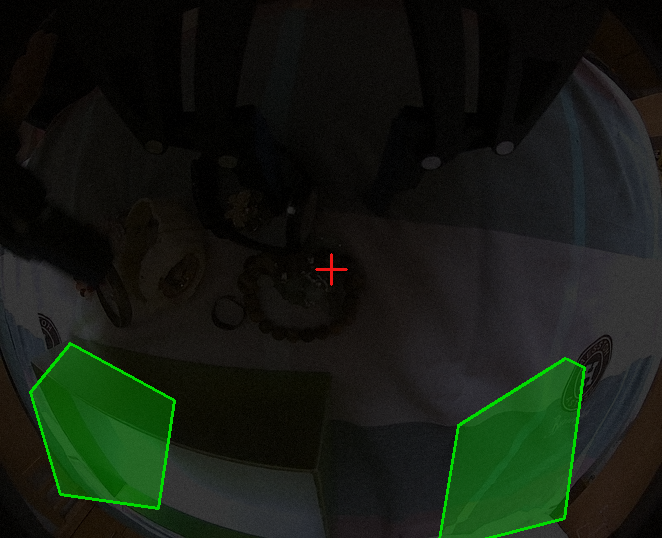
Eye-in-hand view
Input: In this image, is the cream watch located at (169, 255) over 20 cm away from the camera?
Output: No.
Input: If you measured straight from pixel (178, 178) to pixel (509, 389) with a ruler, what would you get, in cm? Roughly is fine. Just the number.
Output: 26
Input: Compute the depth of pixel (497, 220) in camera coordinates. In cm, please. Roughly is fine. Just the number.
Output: 12
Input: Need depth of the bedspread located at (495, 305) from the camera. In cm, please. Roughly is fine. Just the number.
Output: 13
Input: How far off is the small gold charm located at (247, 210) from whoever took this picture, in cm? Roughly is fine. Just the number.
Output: 12
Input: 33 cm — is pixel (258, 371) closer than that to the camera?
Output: Yes.
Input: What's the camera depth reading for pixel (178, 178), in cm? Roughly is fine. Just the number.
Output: 13
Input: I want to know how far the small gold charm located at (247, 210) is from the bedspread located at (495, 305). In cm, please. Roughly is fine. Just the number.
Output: 15
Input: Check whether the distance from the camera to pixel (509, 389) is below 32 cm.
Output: Yes.
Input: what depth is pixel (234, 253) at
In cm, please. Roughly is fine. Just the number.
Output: 13
